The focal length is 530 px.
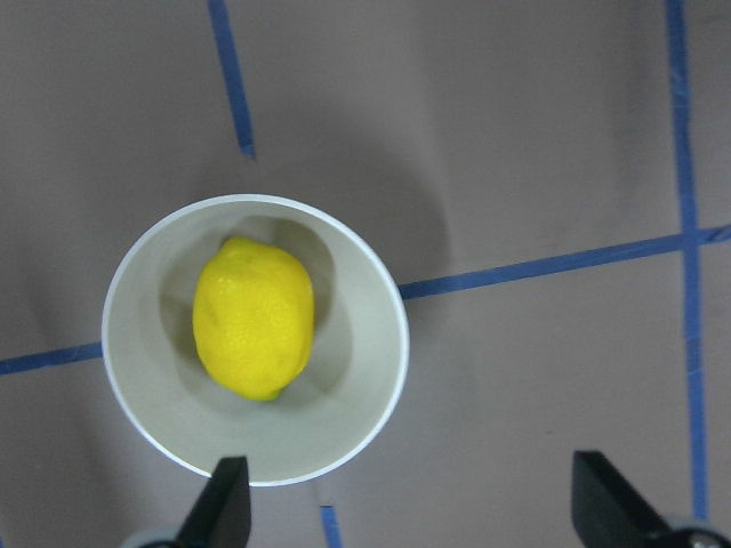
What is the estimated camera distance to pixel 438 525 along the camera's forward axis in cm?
36.0

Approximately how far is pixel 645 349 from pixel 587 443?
2.80 inches

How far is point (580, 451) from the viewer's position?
1.128 ft

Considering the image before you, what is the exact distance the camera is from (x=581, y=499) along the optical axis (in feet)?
0.456

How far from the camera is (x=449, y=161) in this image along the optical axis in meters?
0.305

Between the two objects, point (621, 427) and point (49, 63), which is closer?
point (49, 63)

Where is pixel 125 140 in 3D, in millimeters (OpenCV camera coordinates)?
(-141, -78, 309)

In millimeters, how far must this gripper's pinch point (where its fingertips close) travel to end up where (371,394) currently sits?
129

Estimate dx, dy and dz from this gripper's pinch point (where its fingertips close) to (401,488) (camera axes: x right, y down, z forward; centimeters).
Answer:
(1.1, 8.5, 19.5)

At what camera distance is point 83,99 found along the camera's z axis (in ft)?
0.999

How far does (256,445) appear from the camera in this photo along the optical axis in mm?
297

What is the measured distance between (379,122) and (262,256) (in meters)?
0.101

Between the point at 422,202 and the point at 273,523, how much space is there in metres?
0.240

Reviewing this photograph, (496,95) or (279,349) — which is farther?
(496,95)

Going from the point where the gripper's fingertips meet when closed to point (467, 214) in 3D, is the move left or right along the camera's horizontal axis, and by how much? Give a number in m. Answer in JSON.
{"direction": "right", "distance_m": 0.047}

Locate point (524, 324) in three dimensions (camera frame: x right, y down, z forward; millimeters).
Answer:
(96, 31, 326)

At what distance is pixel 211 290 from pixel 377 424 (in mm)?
108

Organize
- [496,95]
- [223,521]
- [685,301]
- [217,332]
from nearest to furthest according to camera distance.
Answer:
[223,521] < [217,332] < [496,95] < [685,301]

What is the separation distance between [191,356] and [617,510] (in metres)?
0.248

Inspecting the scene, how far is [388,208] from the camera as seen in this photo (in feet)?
1.027

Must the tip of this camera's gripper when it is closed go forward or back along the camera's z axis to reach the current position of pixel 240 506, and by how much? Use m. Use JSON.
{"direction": "back", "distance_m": 0.024}

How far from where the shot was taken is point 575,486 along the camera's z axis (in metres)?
0.144

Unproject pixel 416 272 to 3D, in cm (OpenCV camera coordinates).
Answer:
(2.9, -0.1, 32.1)

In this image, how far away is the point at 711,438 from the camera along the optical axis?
1.113ft

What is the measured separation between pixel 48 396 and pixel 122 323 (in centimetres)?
13.0

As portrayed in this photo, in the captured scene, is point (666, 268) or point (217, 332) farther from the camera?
point (666, 268)

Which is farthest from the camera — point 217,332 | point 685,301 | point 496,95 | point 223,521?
point 685,301
